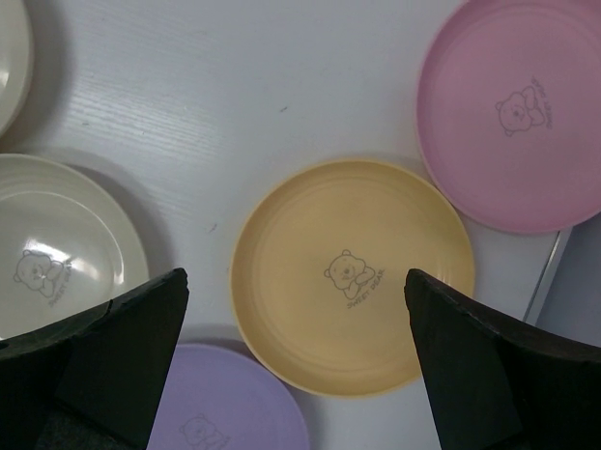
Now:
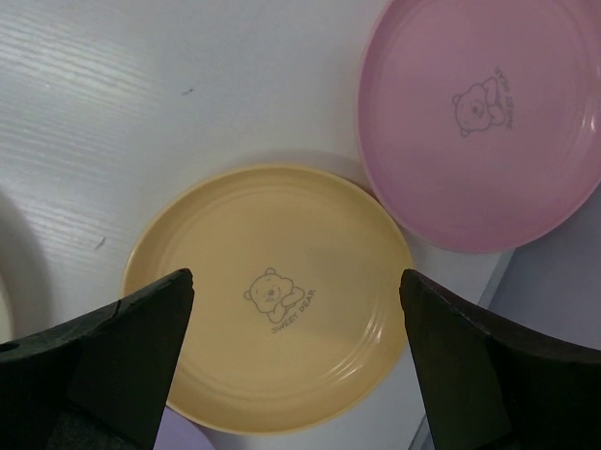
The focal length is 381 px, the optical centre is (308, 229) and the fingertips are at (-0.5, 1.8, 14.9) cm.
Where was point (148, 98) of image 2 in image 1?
[254, 116]
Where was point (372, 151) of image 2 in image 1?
[430, 150]
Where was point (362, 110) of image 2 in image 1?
[421, 117]
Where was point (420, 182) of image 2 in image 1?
[473, 175]
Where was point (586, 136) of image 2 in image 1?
out of view
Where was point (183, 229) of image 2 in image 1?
[276, 216]
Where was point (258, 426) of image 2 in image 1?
[335, 388]
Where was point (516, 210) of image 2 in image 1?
[563, 196]
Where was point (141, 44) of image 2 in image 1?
[250, 77]
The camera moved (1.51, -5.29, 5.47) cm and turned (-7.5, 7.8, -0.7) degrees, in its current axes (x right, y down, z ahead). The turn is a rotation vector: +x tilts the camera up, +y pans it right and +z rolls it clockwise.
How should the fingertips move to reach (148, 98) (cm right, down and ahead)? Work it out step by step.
Match in image 1: (254, 116)
Lens distortion: small
Without the rotation = (254, 116) rotated by (7.5, -7.8, 0.7) degrees = (197, 54)
Shift in x = 197 - 148 = 49 px
Pixels from centre = 197 - 308 = -111 px
Depth = (focal length × move right - pixels from centre × move ahead) / shift = (381 × 1.51 - (-111) × 5.47) / 49 = (575.31 - (-607.17)) / 49 = 1182.48 / 49 = 24.1 cm
Right of the camera = (x - centre x) × depth / focal length = (148 - 308) × 24.1 / 381 = -10.1 cm
Down from the camera = (y - centre y) × depth / focal length = (98 - 229) × 24.1 / 381 = -8.3 cm
Offset = (right, down, depth) - fingertips = (-10.1, -8.3, 24.1) - (-0.5, 1.8, 14.9) = (-9.6, -10.1, 9.2) cm
Would closing now pinch that exact spot? no
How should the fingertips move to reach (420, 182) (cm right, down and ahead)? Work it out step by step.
Match in image 1: (473, 175)
Lens distortion: small
Without the rotation = (473, 175) rotated by (7.5, -7.8, 0.7) degrees = (419, 128)
Shift in y = 128 - 182 = -54 px
Pixels from centre = 128 - 229 = -101 px
Depth = (focal length × move down - pixels from centre × move ahead) / shift = (381 × (-5.29) - (-101) × 5.47) / (-54) = (-2015.49 - (-552.47)) / (-54) = -1463.02 / (-54) = 27.1 cm
Right of the camera = (x - centre x) × depth / focal length = (420 - 308) × 27.1 / 381 = 8.0 cm
Down from the camera = (y - centre y) × depth / focal length = (182 - 229) × 27.1 / 381 = -3.3 cm
Offset = (right, down, depth) - fingertips = (8.0, -3.3, 27.1) - (-0.5, 1.8, 14.9) = (8.5, -5.1, 12.2) cm
Would closing now pinch that exact spot? no
